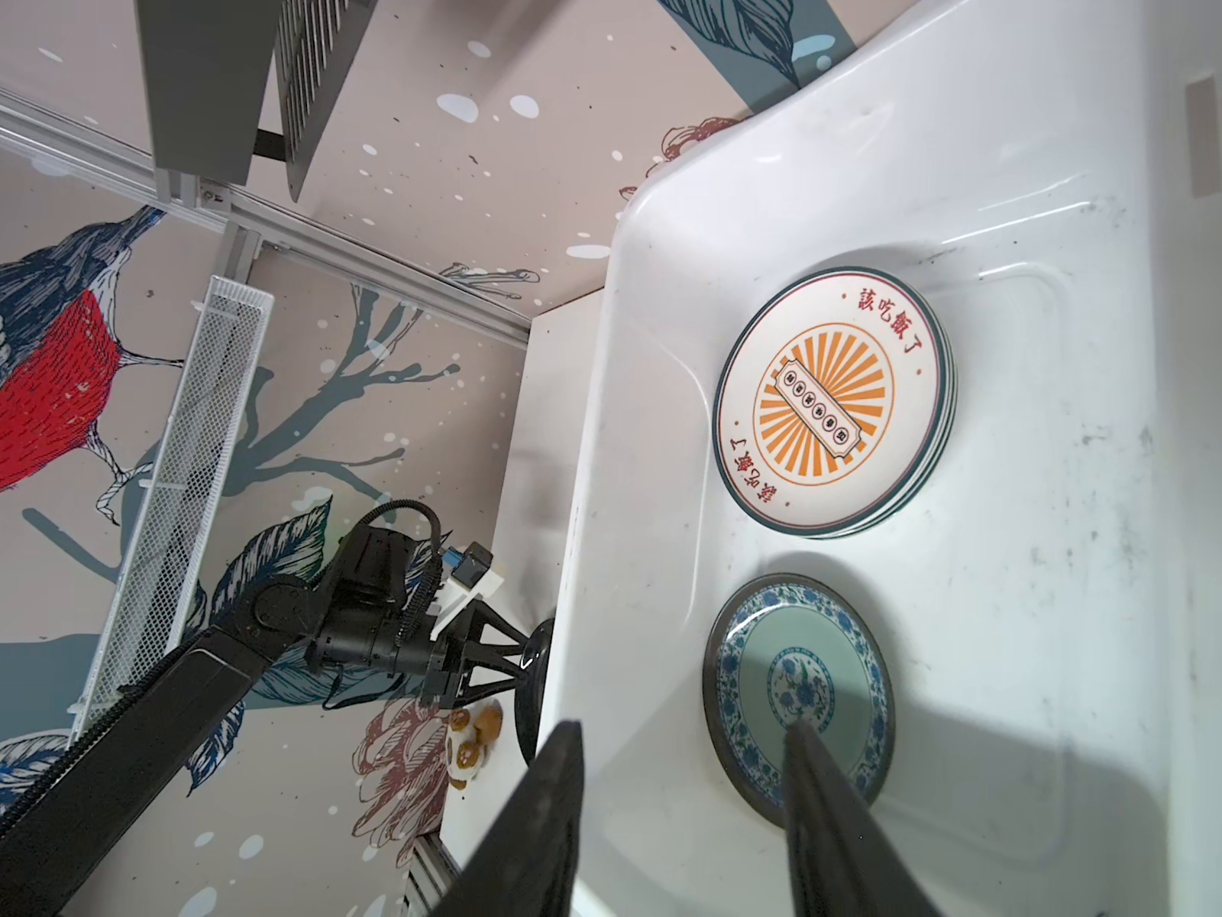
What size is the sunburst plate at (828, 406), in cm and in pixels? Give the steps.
Actual span ≈ 17.8 cm
Edges: (834, 269), (834, 535)
Span in pixels = 535 − 269 = 266 px
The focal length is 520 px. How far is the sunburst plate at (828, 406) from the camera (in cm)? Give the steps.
Distance from the camera = focal length × actual span / span in pixels = 520 × 17.8 / 266 = 34.8 cm
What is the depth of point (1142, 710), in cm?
23.6
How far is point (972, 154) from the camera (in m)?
0.282
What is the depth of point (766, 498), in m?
0.380
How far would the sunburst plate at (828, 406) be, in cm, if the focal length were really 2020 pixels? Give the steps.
Distance from the camera = focal length × actual span / span in pixels = 2020 × 17.8 / 266 = 135.2 cm
